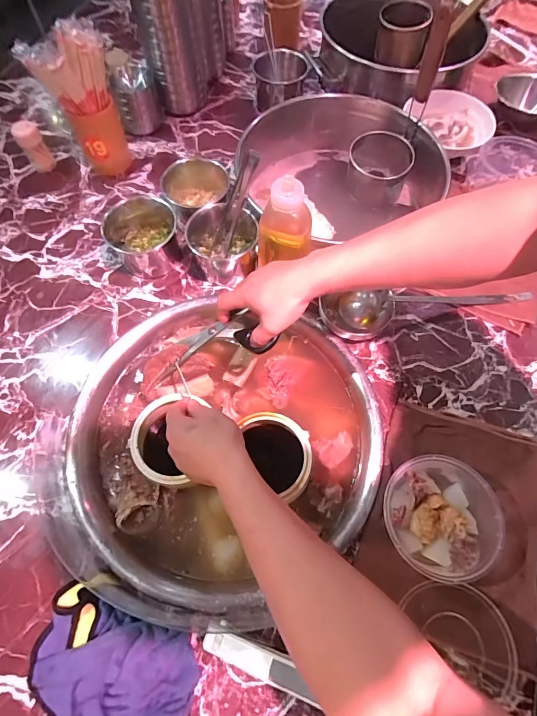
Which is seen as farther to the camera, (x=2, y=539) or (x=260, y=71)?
(x=260, y=71)

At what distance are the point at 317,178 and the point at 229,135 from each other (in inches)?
8.81

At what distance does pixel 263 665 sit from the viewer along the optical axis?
38.8cm

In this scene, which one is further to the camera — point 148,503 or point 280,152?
point 280,152

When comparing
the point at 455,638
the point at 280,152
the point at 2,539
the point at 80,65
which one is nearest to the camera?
the point at 455,638

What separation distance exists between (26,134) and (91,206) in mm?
176

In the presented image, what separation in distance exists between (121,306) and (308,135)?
1.679 ft

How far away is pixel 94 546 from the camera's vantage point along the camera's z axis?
47.6cm

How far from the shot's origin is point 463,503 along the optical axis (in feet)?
1.588

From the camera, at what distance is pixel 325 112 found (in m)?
0.726

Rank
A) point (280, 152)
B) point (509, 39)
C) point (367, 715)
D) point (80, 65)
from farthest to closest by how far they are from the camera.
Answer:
point (509, 39) > point (280, 152) > point (80, 65) > point (367, 715)

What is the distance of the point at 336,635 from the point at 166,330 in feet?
1.599

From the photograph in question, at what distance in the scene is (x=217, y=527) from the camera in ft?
1.691

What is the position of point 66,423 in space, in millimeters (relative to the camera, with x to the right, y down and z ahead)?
(-293, 95, 548)

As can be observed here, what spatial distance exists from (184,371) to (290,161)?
519 millimetres

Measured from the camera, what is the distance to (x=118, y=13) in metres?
1.021

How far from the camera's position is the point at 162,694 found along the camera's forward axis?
41.4 cm

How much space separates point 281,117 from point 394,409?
0.592 metres

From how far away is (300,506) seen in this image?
52.3 cm

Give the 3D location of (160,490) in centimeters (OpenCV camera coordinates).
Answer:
(-15.1, 18.4, 52.7)

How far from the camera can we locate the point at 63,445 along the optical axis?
535 millimetres

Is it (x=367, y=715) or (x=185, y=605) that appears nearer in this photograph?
(x=367, y=715)

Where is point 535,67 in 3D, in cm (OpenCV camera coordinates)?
(65.7, -71.4, 92.7)
